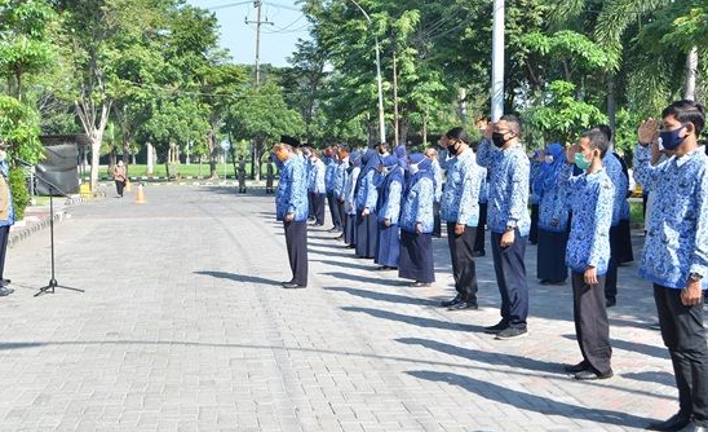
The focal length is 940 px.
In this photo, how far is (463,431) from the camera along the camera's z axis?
5.87 meters

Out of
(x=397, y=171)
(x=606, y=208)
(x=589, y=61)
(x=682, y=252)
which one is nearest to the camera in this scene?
(x=682, y=252)

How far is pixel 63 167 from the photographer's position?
130 ft

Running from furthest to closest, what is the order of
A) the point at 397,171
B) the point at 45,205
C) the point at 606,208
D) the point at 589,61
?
the point at 45,205 > the point at 589,61 > the point at 397,171 > the point at 606,208

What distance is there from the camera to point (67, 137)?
40012 millimetres

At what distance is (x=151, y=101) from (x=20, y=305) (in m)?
37.0

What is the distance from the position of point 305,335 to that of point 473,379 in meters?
2.16

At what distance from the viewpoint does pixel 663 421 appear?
608 cm

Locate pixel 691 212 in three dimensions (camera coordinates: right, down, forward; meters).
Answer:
(2.00, -0.02, 5.62)

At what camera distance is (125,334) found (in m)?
8.98

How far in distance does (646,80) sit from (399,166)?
40.8 feet

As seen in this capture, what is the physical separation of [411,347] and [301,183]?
13.3ft

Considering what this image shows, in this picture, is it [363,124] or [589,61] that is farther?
[363,124]

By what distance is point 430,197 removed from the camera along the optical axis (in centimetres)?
1151

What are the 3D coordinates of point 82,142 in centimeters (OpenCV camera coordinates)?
(-1244, -334, 4292)

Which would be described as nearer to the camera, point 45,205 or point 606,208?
point 606,208

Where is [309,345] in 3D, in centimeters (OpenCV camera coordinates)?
(-40, 116, 841)

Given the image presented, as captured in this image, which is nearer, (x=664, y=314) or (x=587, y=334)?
(x=664, y=314)

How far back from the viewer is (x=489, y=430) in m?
5.91

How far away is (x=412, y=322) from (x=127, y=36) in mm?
34852

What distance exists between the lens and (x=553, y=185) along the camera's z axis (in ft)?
39.7

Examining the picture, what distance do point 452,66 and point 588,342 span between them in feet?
95.0

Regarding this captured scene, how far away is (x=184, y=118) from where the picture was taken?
54.1 metres
